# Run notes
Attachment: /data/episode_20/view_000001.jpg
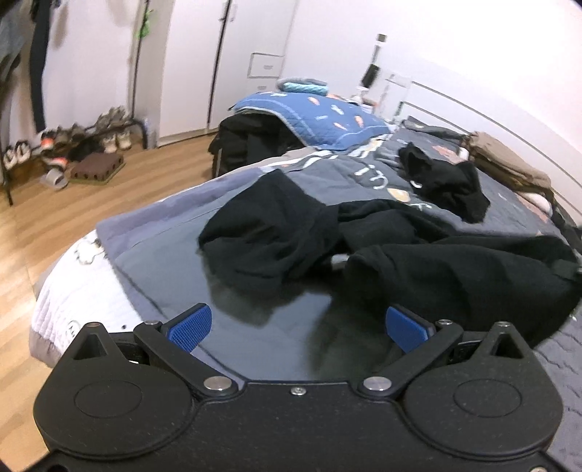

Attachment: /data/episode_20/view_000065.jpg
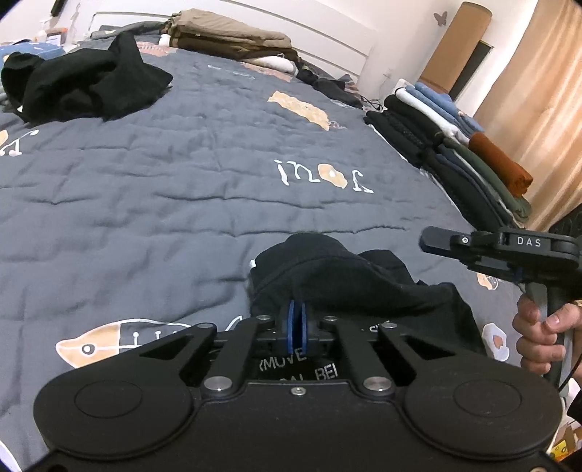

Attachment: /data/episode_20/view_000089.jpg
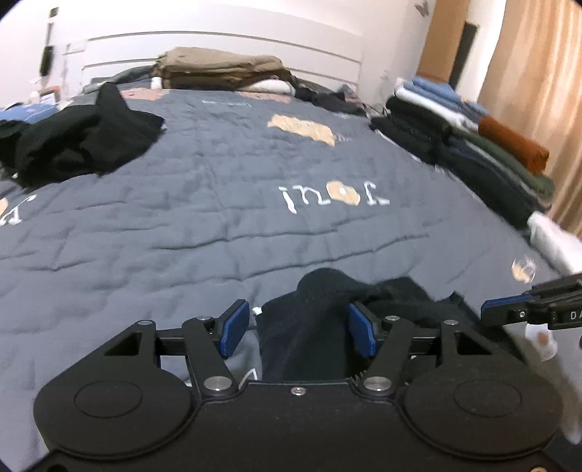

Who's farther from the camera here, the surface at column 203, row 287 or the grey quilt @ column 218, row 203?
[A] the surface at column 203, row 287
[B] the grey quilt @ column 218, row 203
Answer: B
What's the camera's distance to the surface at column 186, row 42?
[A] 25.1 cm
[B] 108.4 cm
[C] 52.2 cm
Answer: B
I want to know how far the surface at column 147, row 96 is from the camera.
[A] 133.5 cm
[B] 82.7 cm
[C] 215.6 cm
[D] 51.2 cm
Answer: B
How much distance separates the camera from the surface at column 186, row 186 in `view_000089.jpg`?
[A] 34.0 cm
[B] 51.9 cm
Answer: A
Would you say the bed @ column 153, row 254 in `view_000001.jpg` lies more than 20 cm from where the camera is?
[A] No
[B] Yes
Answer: B
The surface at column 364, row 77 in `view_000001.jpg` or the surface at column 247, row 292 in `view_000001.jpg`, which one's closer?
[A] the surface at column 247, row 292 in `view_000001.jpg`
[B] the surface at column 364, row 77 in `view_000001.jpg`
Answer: A
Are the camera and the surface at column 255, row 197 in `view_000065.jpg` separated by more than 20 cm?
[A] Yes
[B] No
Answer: A
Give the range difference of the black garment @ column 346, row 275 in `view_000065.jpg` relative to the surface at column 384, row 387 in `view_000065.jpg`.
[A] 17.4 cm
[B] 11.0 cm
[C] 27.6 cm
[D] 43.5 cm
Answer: B
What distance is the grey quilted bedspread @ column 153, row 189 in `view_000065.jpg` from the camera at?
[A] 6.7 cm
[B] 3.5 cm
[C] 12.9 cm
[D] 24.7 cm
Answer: D
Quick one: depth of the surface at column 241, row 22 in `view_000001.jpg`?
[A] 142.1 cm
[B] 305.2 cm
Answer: A
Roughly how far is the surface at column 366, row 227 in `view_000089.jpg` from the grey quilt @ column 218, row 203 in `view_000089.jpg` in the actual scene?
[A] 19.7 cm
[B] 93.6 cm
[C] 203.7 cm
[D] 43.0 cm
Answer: A
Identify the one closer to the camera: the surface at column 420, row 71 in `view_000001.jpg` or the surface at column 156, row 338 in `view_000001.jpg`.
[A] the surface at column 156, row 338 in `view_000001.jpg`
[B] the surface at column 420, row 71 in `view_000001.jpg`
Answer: A
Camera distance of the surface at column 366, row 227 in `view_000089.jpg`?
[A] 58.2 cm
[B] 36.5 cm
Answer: B
